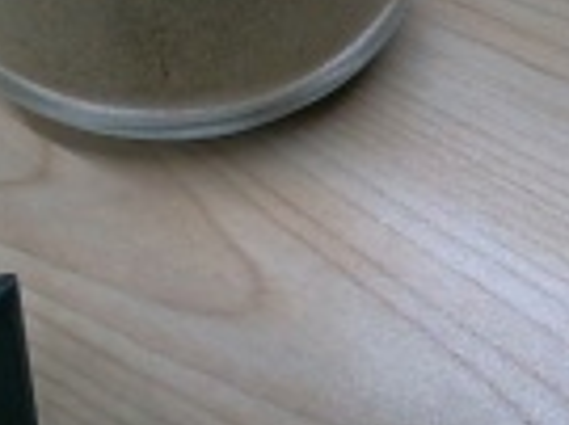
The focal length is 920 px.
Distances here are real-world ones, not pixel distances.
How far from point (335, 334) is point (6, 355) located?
0.068 metres

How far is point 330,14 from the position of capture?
0.572 feet

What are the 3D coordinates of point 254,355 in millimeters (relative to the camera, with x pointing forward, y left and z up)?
(163, 5, -25)

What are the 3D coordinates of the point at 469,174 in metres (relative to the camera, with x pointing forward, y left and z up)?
(0.180, -0.037, 0.008)

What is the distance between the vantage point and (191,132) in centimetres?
18.2

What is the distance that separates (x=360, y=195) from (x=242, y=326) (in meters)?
0.036

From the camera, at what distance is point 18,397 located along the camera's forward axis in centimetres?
11.5

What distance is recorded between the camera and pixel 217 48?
169 millimetres

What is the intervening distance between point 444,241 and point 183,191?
53mm

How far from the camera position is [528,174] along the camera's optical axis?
178 millimetres

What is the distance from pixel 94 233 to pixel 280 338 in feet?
0.144

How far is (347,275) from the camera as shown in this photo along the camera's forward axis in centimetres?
17.0

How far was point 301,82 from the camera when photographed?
0.592ft

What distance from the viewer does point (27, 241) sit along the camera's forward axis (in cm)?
18.2

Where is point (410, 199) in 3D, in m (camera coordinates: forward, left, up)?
(0.178, -0.025, 0.002)

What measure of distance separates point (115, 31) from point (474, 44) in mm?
79

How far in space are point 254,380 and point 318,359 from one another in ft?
0.038

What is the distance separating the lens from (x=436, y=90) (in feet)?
0.635
